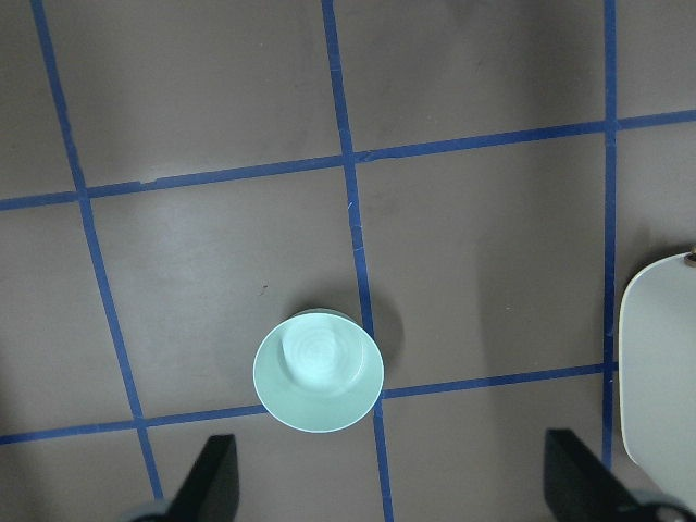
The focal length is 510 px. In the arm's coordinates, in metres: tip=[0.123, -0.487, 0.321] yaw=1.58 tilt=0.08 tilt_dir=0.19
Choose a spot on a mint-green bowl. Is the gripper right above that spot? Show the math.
Mint-green bowl: pixel (318, 363)
Going straight down, the gripper lands at: (360, 260)
Error right in the picture ≈ -0.044 m
Error up in the picture ≈ -0.105 m
Picture right, in the arm's axes = (cos(yaw), sin(yaw)) = (cos(1.58), sin(1.58)) = (-0.009, 1.000)
Picture up, in the arm's axes = (-sin(yaw), cos(yaw)) = (-1.000, -0.009)
Move = error right × picture right + error up × picture up = -0.044 × (-0.009, 1.000) + (-0.105) × (-1.000, -0.009) = (0.105, -0.043) m
New position = tip + move = (0.123, -0.487) + (0.105, -0.043) = (0.228, -0.530) m
Distance to move = √(0.105² + (-0.043)²) = 0.113 m
Lined up (within 0.02 m)? 0.113 ≥ 0.02, so no
